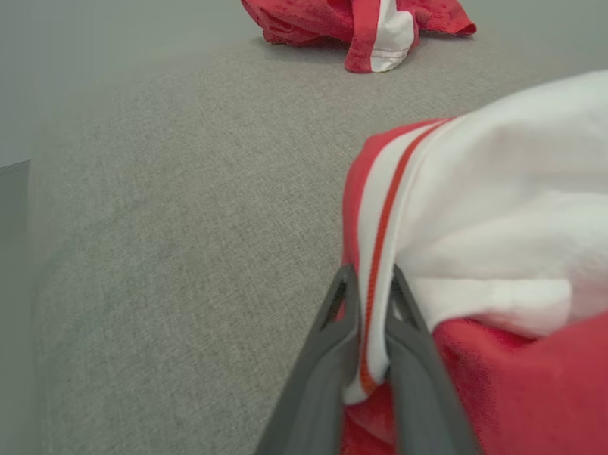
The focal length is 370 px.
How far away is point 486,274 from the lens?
8.8 centimetres

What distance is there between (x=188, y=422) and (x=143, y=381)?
0.096 feet

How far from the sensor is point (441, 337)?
0.273 ft

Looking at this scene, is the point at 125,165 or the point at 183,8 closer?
the point at 125,165

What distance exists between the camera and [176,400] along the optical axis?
15.0cm

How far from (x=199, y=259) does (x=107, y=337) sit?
52 millimetres

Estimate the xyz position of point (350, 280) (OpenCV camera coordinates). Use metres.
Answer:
(0.012, 0.013, 0.092)

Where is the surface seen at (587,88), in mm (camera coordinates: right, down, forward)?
(73, -36, 89)

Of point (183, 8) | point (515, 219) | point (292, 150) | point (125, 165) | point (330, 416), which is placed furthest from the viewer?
point (183, 8)

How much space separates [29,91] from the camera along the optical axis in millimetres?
712

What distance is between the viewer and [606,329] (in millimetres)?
67

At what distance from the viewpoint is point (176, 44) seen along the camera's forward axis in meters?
0.733

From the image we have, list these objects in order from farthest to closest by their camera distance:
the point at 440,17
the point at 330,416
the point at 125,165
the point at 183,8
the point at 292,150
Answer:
1. the point at 183,8
2. the point at 440,17
3. the point at 125,165
4. the point at 292,150
5. the point at 330,416

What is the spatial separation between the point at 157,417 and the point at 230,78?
259 millimetres

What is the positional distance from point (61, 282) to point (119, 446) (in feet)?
0.329

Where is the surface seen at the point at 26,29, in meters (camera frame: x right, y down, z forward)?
(-0.441, -0.316, 0.654)

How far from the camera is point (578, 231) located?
78 mm

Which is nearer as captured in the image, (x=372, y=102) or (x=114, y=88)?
(x=372, y=102)

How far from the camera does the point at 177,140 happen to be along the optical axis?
0.267 meters

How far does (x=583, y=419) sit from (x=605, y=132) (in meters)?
0.070

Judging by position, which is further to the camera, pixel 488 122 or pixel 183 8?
pixel 183 8

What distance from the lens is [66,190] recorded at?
26.0 cm

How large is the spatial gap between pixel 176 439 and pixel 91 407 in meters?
0.044
